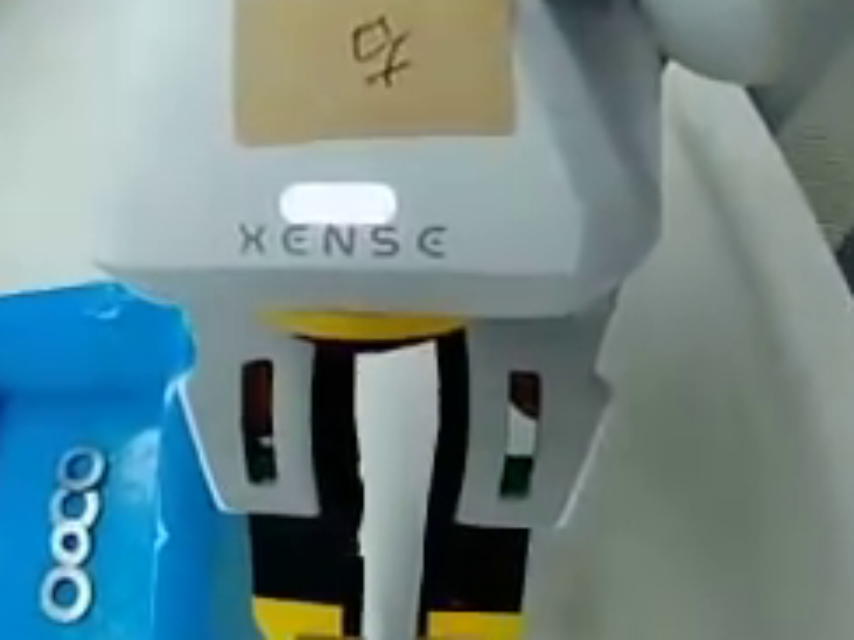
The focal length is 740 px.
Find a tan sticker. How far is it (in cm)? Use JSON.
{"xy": [341, 57], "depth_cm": 6.4}
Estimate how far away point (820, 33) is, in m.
0.299
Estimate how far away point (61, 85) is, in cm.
37.8
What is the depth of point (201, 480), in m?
0.211
